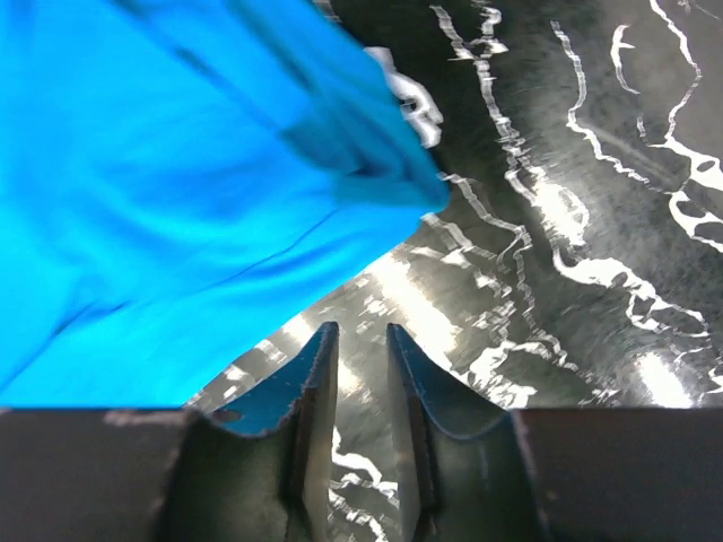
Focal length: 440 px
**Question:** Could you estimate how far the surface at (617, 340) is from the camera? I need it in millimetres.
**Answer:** 240 millimetres from the camera.

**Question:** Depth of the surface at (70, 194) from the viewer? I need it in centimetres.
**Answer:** Somewhere near 26.7 centimetres.

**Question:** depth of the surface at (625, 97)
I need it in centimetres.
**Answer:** I'd estimate 18.6 centimetres.

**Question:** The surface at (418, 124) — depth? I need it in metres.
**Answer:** Around 0.210 metres.

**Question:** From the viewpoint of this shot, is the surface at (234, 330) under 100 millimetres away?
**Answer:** Nope.

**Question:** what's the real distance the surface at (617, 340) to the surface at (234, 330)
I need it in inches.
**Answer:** Estimated: 9.1 inches.

